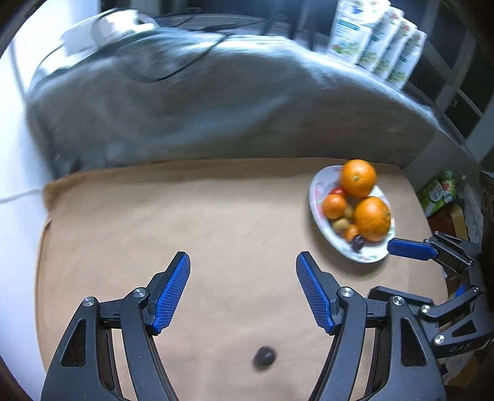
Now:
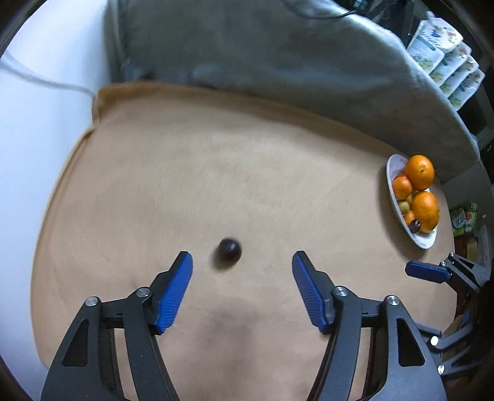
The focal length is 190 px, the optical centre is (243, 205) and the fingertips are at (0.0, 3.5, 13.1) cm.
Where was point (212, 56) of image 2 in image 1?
[114, 137]
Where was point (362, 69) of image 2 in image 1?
[250, 98]
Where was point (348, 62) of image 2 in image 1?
[232, 98]
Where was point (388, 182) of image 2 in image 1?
[311, 206]
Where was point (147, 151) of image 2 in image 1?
[88, 238]
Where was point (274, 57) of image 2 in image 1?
[157, 125]
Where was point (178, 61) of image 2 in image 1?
[93, 149]
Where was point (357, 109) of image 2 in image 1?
[263, 139]
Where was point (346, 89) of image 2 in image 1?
[240, 126]
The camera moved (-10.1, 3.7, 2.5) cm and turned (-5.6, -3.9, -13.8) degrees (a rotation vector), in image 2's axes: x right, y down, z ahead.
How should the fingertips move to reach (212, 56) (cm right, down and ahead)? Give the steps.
Same point in image 1: (114, 137)
Lens distortion: too large to triangulate
Estimated depth: about 19.0 cm
Right of the camera: about -4.1 cm
Down from the camera: about -19.5 cm
Offset = (right, down, depth) - fingertips = (-4.1, -19.5, 19.0) - (0.0, 3.5, 13.1) = (-4.1, -23.0, 5.9) cm
Would the fingertips close on that exact spot? no
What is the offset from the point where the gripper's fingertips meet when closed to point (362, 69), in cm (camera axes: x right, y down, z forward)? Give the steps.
Same point in image 1: (250, 98)
Lens distortion: too large to triangulate
Estimated depth: about 16.2 cm
Right of the camera: about 15.5 cm
Down from the camera: about -17.8 cm
Offset = (right, down, depth) - fingertips = (15.5, -17.8, 16.2) - (0.0, 3.5, 13.1) = (15.5, -21.3, 3.1) cm
Would the fingertips close on that exact spot? no
